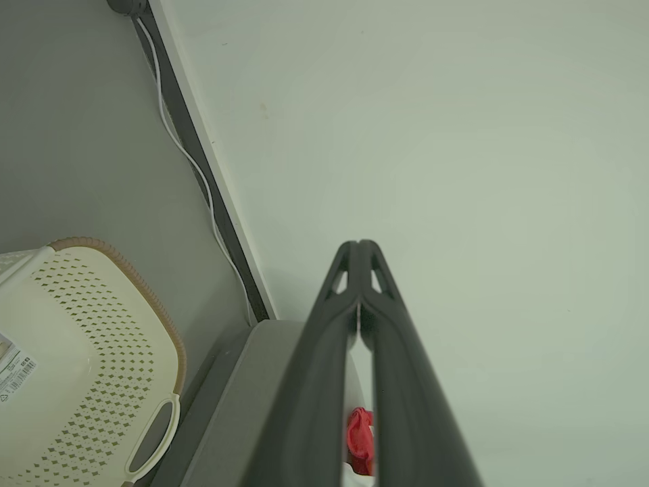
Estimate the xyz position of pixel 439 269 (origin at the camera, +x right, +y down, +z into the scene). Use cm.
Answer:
(19.9, 4.5, 55.7)

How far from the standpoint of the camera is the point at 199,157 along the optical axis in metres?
0.555

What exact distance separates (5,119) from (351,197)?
412 millimetres

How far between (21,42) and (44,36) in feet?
0.095

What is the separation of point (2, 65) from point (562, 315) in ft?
2.675

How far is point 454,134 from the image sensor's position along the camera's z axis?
43.1 centimetres

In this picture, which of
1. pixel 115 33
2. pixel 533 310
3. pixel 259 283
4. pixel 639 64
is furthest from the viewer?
pixel 259 283

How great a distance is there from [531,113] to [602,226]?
0.677 feet

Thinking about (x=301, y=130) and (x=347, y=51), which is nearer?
(x=347, y=51)

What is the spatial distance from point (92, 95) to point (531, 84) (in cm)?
53.4

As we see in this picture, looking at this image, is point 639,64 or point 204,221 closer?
point 639,64

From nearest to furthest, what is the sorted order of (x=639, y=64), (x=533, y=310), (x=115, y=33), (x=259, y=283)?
(x=639, y=64), (x=115, y=33), (x=533, y=310), (x=259, y=283)

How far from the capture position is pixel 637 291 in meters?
0.482

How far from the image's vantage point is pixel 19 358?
0.350 meters

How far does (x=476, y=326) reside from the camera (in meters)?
0.605

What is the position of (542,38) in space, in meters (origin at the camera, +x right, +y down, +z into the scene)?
(0.252, -0.237, 0.349)

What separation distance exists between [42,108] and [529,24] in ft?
1.784

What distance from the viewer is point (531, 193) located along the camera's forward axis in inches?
17.30

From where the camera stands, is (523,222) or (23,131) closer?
(23,131)

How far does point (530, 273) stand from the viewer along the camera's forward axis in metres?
0.504

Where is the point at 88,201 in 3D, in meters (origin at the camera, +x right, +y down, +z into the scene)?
(-0.280, -0.050, 0.400)

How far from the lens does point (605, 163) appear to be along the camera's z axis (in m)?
0.392

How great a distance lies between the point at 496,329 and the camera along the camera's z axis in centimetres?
59.4
